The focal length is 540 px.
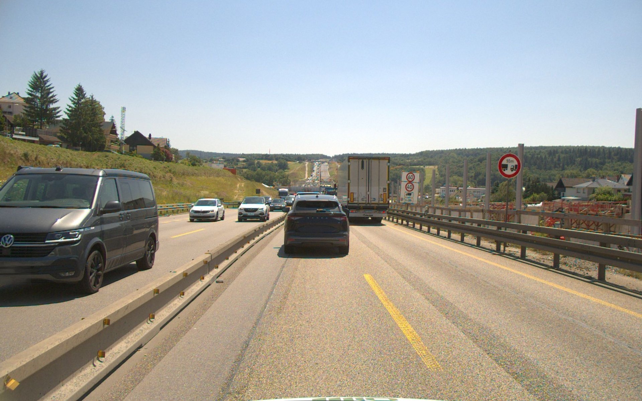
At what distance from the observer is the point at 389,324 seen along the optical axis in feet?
21.8

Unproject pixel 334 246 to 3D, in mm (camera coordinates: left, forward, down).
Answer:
(-222, 14205, 1232)

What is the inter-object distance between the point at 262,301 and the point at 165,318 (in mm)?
1964

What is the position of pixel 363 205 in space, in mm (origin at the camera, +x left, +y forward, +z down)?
(-2253, 32963, 469)

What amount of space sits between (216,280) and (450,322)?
4687 millimetres

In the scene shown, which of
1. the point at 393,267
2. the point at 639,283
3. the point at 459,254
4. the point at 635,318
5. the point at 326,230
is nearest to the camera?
the point at 635,318

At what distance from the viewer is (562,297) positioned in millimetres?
8724

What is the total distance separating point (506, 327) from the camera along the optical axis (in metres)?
6.66

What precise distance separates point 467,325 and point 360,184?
2636cm

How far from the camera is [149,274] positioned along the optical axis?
10604mm

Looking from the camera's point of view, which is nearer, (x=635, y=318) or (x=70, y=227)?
(x=635, y=318)

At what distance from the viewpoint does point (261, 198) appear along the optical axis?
3764 centimetres

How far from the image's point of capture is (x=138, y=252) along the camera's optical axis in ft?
34.4

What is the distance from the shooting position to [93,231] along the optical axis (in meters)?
8.88

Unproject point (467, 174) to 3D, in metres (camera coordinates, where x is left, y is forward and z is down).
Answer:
(-9.71, 37.18, -1.46)

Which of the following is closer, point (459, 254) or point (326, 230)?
point (326, 230)

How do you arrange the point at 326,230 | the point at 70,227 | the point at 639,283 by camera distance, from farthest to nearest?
the point at 326,230 → the point at 639,283 → the point at 70,227

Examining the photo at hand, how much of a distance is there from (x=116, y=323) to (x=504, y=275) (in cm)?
861

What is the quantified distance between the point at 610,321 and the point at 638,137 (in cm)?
1237

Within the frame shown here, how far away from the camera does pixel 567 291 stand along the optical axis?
30.3ft

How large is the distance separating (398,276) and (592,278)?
3.87 metres

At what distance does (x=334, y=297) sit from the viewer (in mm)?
8451

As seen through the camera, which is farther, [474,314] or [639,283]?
[639,283]
